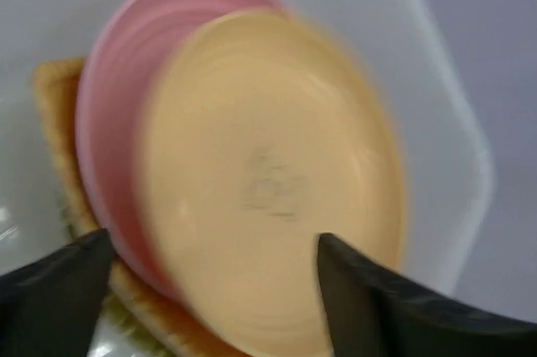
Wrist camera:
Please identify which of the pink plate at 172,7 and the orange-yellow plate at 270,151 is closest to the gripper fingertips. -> orange-yellow plate
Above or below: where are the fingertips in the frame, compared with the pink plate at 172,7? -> below
